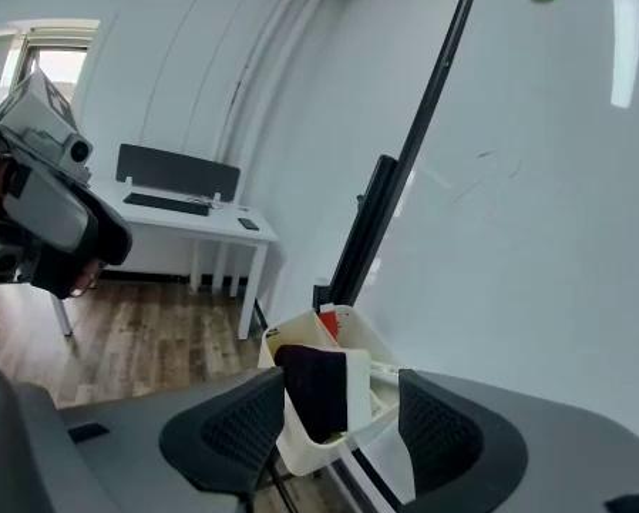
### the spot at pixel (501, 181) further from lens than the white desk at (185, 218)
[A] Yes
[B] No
[B]

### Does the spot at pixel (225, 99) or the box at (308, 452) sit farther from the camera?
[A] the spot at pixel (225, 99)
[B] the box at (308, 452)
[A]

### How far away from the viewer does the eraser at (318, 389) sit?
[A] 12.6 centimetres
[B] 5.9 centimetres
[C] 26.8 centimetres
[A]

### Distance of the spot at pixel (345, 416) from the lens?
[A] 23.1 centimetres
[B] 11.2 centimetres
[B]

